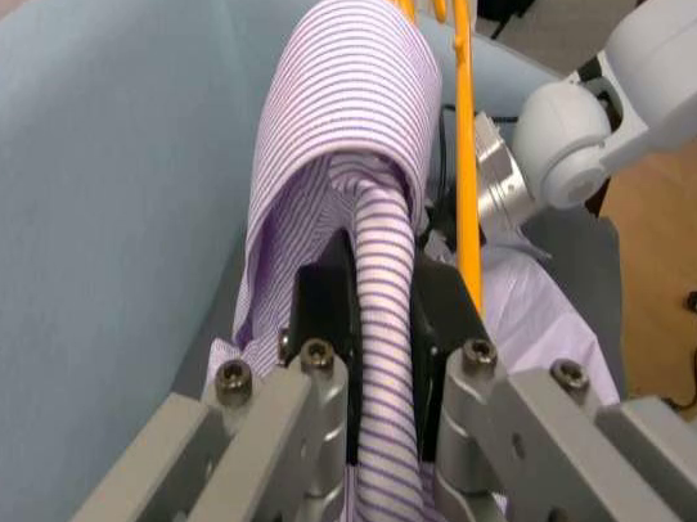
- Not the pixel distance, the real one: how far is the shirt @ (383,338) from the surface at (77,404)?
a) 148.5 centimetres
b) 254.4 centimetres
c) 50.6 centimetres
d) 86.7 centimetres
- c
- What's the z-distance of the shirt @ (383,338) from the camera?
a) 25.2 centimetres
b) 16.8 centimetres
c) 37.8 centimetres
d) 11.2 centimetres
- d
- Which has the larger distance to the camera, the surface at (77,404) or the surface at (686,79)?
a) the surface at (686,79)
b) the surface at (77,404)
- b
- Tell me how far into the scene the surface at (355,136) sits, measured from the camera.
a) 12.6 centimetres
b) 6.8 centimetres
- a
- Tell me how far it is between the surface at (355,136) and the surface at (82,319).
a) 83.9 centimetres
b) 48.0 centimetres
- b
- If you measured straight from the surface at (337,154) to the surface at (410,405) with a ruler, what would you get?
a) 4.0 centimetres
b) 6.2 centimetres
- b
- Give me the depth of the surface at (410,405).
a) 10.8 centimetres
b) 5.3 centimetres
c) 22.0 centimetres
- a
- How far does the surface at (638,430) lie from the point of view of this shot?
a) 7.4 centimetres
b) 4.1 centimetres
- a
